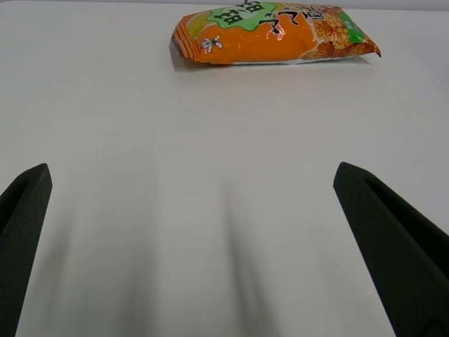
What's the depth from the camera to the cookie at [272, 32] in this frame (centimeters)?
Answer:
That's 39.4 cm.
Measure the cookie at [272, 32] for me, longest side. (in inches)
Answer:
I'd guess 8.2 in.
